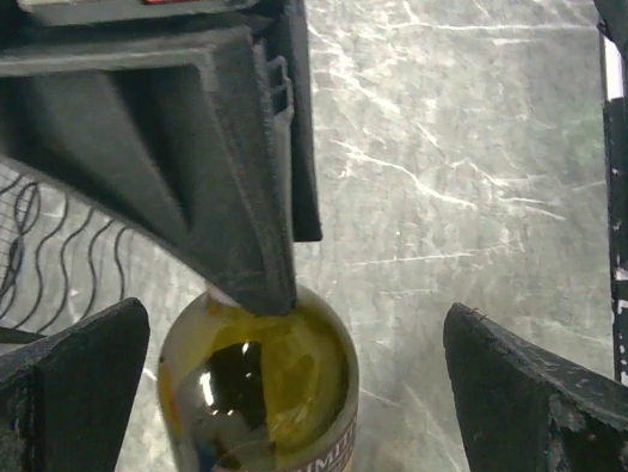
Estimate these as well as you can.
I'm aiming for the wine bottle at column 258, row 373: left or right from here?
left
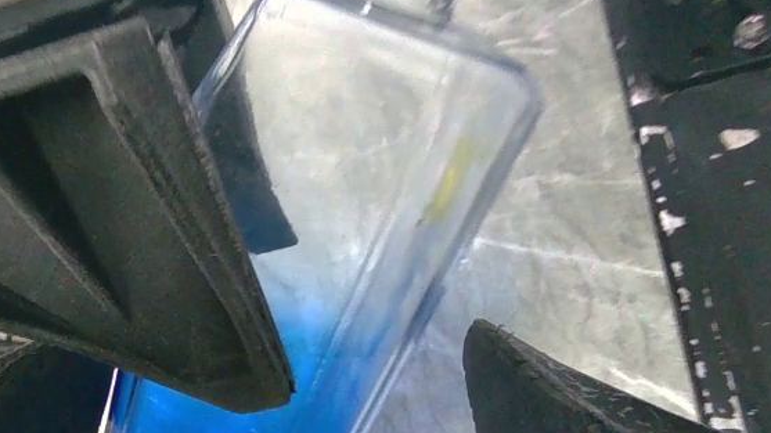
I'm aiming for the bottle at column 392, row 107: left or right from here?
right
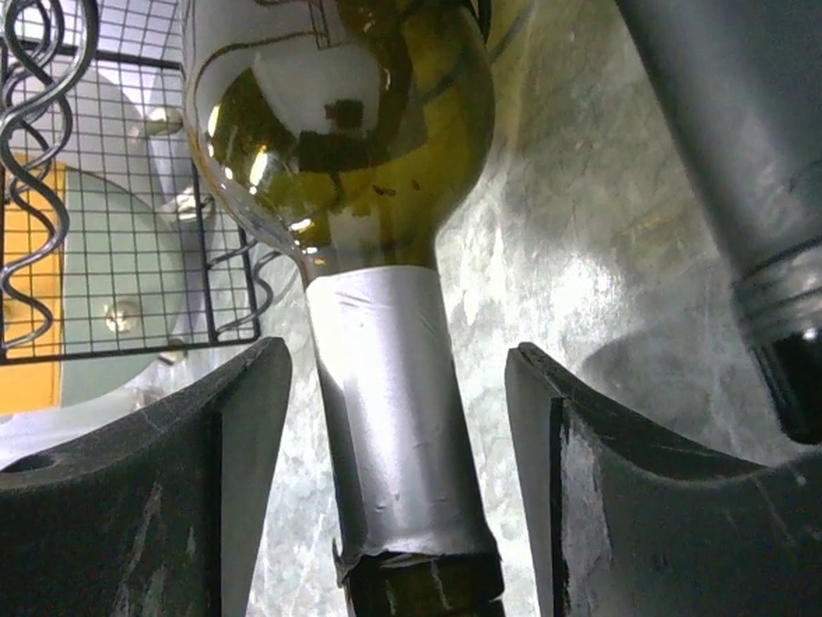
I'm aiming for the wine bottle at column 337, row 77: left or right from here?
left
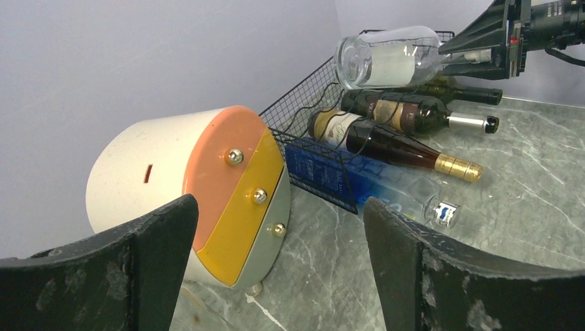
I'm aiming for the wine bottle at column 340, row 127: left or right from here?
right
